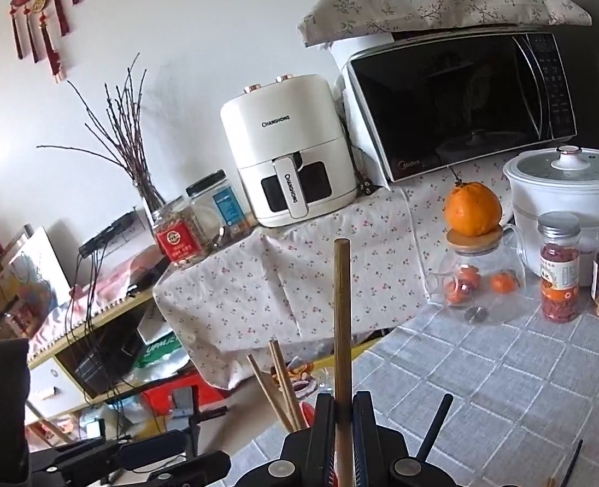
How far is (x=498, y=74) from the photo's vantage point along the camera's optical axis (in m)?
0.512

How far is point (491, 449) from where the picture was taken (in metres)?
0.254

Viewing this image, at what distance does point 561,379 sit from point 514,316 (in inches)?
5.39

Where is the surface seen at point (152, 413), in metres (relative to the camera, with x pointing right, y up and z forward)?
(-0.505, -0.520, 0.928)

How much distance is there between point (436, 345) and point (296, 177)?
0.364 metres

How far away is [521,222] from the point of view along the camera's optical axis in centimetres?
44.5

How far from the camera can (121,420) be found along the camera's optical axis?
36.11 inches

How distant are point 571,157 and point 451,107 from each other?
23.5 cm

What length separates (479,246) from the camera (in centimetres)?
39.5

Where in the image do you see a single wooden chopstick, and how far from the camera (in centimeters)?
(342, 324), 11.5 centimeters

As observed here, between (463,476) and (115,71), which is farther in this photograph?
(115,71)

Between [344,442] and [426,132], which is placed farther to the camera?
[426,132]

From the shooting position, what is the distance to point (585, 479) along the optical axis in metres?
0.166

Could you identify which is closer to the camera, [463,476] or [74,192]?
[463,476]

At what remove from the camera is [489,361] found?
35.9cm

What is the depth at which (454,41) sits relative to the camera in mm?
489

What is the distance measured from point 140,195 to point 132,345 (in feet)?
1.446

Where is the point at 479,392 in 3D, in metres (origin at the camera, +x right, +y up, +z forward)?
(0.210, -0.169, 0.325)
